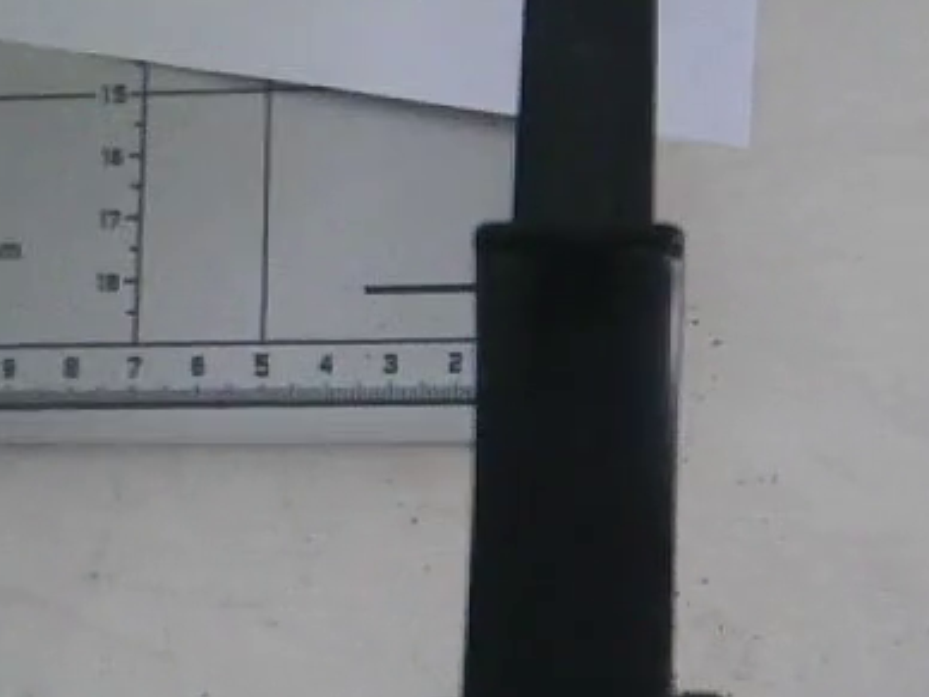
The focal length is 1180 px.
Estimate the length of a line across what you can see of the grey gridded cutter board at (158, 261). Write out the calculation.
Actual size ≈ 6.7 cm
Endpoints: (158, 439), (160, 67)
Size in the image = √((160 − 158)² + (439 − 67)²) = 372 px
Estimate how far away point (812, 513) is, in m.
0.21
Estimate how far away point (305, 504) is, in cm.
21.5
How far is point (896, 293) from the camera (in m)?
0.21
